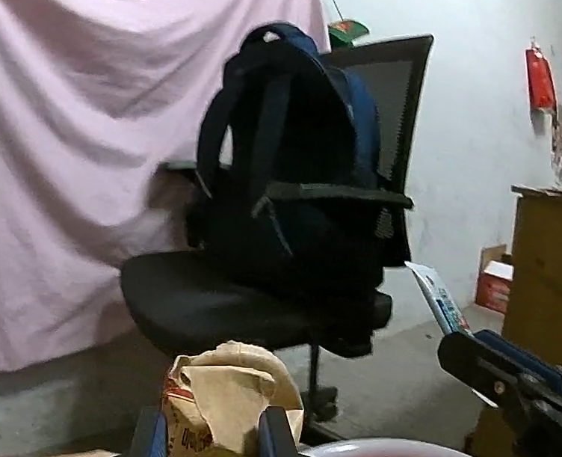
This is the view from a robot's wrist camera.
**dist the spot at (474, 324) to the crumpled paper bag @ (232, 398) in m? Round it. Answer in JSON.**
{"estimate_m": 2.14}

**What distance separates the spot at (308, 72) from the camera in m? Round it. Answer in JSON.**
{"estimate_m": 0.68}

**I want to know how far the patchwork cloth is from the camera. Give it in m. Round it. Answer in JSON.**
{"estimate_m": null}

